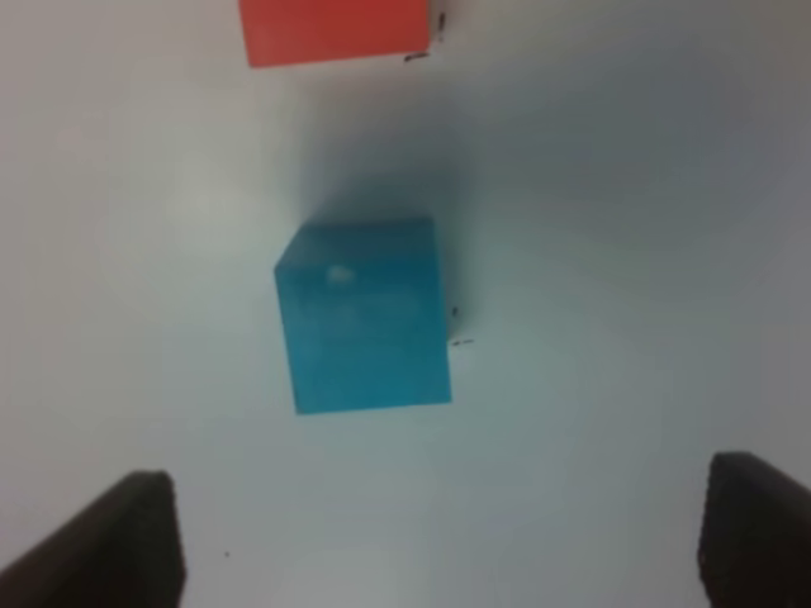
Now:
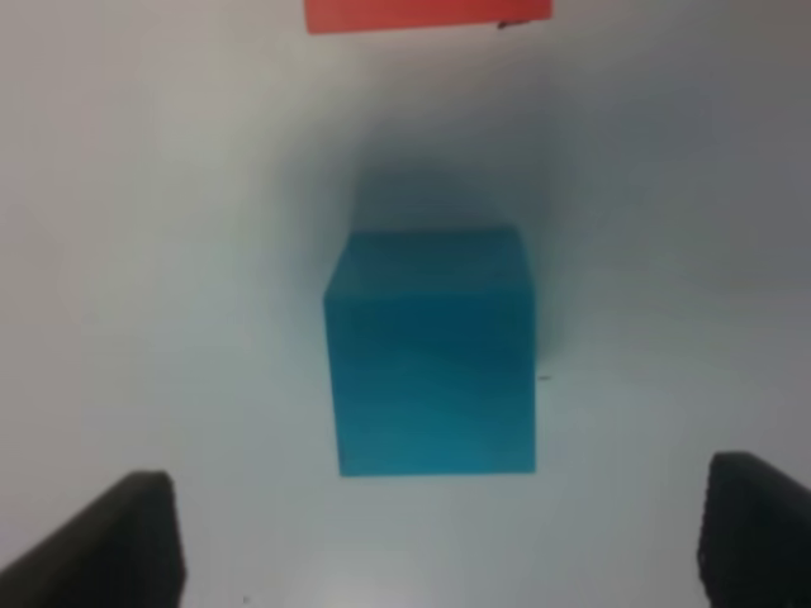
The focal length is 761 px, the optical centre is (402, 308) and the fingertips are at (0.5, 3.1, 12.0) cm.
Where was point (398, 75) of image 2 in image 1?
[329, 100]
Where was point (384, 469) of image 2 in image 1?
[331, 407]
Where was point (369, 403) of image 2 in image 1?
[315, 353]
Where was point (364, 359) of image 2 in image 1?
[309, 316]
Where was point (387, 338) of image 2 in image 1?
[326, 299]
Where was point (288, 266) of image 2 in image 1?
[248, 256]
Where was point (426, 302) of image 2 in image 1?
[355, 268]
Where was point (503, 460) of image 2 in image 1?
[424, 393]
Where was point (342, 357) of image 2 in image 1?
[292, 316]
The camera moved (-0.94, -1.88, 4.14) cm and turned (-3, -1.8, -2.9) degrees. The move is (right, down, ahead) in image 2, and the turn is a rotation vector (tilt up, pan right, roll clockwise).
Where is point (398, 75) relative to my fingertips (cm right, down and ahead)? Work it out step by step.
In image 1: (329, 100)
Lens distortion: small
Without the rotation = (329, 100) rotated by (3, 1.8, 2.9) degrees = (364, 54)
Shift in x = 364 - 398 = -34 px
Pixels from centre = 364 - 402 = -38 px
Depth = (focal length * move right - pixels from centre * move ahead) / shift = (761 * (-0.94) - (-38) * 4.14) / (-34) = (-715.34 - (-157.32)) / (-34) = -558.02 / (-34) = 16.4 cm
Right of the camera = (x - centre x) * depth / focal length = (398 - 402) * 16.4 / 761 = -0.1 cm
Down from the camera = (y - centre y) * depth / focal length = (75 - 308) * 16.4 / 761 = -5.0 cm
From the fingertips = (right, down, depth) - fingertips = (-0.1, -5.0, 16.4) - (0.5, 3.1, 12.0) = (-0.6, -8.1, 4.4) cm
Would the fingertips close on that exact spot? no
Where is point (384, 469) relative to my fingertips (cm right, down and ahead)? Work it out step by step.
In image 1: (331, 407)
Lens distortion: small
Without the rotation = (331, 407) rotated by (3, 1.8, 2.9) degrees = (351, 363)
Shift in y = 363 - 469 = -106 px
Pixels from centre = 363 - 308 = 55 px
Depth = (focal length * move down - pixels from centre * move ahead) / shift = (761 * (-1.88) - 55 * 4.14) / (-106) = (-1430.68 - 227.7) / (-106) = -1658.38 / (-106) = 15.6 cm
Right of the camera = (x - centre x) * depth / focal length = (384 - 402) * 15.6 / 761 = -0.4 cm
Down from the camera = (y - centre y) * depth / focal length = (469 - 308) * 15.6 / 761 = 3.3 cm
From the fingertips = (right, down, depth) - fingertips = (-0.4, 3.3, 15.6) - (0.5, 3.1, 12.0) = (-0.9, 0.2, 3.6) cm
Would the fingertips close on that exact spot? no
